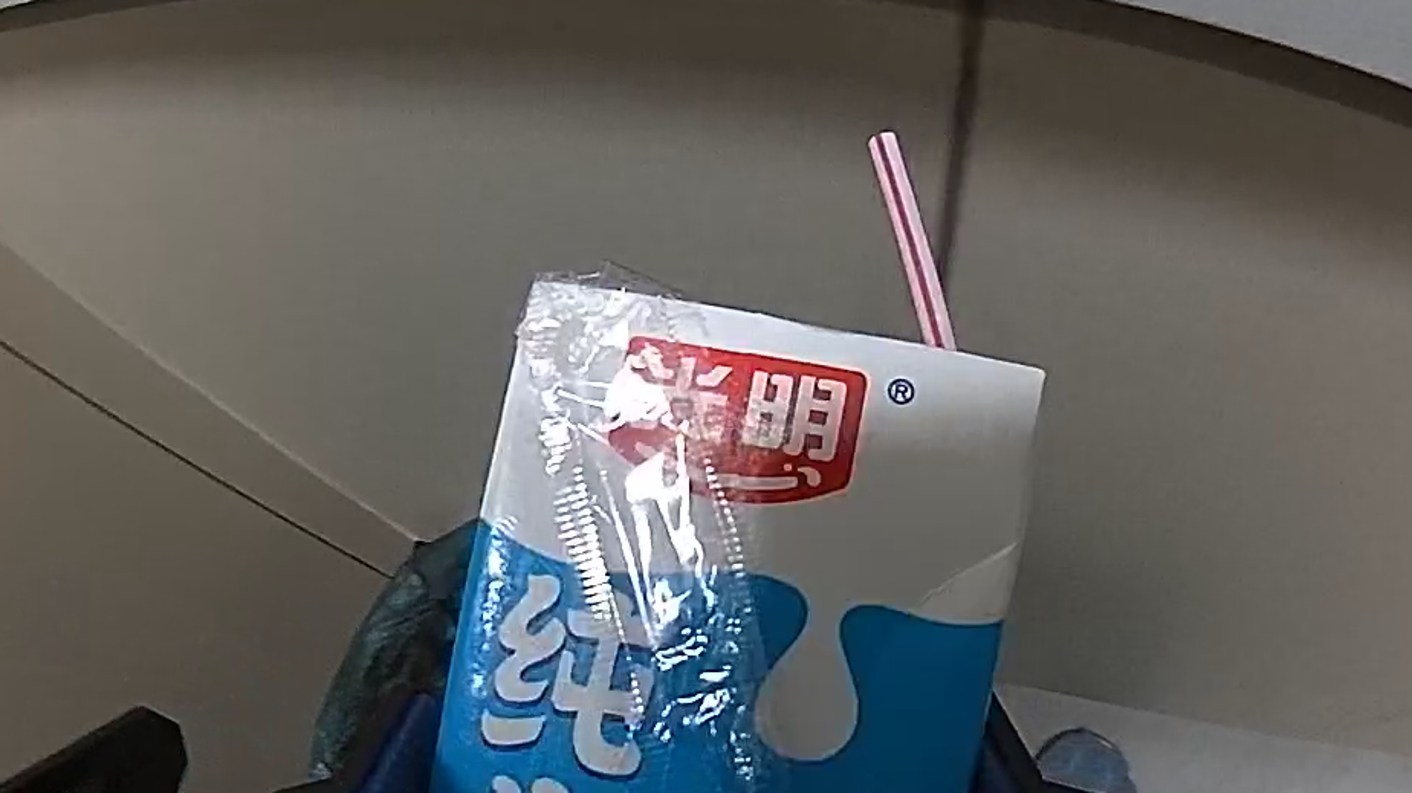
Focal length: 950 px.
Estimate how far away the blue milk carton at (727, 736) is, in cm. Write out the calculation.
Physical span: about 6.0 cm
Endpoints: (448, 683), (968, 782)
Apparent span = sqrt((968 - 448)^2 + (782 - 683)^2) = 529 px
Depth = focal length * physical span / apparent span = 950 * 6.0 / 529 = 10.8 cm
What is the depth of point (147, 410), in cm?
47.5
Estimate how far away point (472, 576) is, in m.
0.11
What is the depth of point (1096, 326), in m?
0.22
